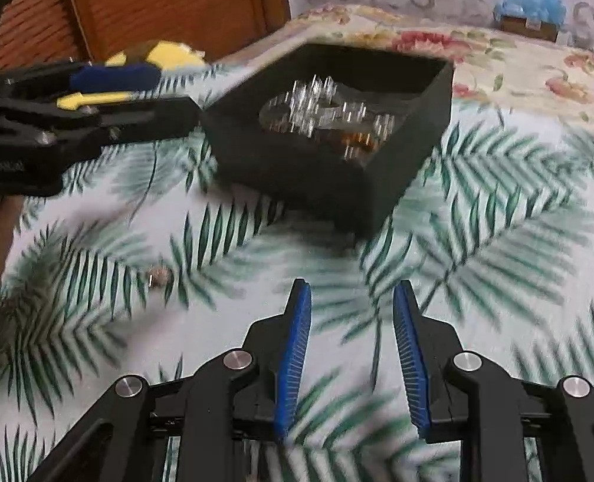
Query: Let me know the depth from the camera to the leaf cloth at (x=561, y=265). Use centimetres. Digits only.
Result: 15.9
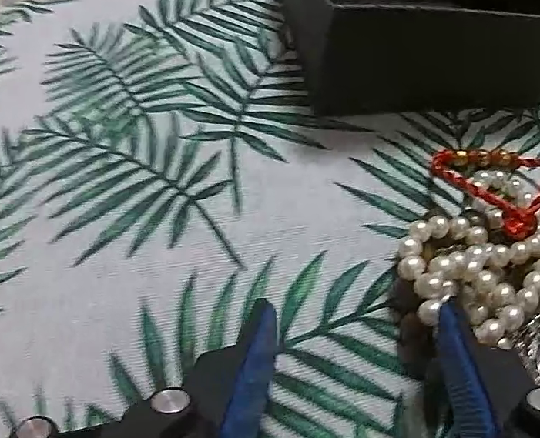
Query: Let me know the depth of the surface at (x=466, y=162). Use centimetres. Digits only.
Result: 19.2
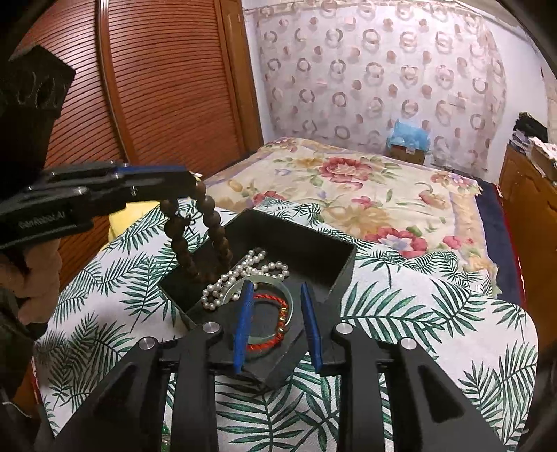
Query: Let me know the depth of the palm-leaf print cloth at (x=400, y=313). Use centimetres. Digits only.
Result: 16.9
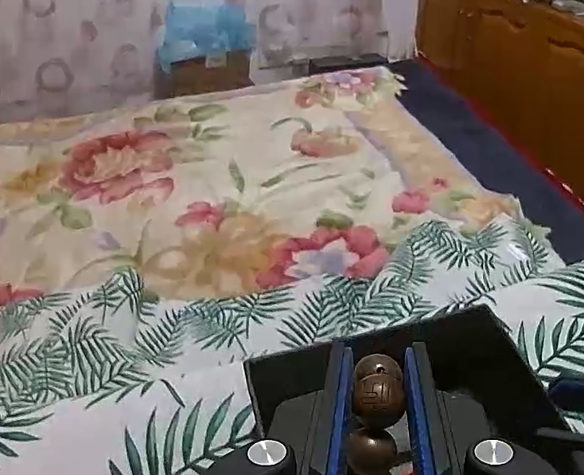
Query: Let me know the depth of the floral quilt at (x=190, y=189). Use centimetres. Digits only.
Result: 94.3
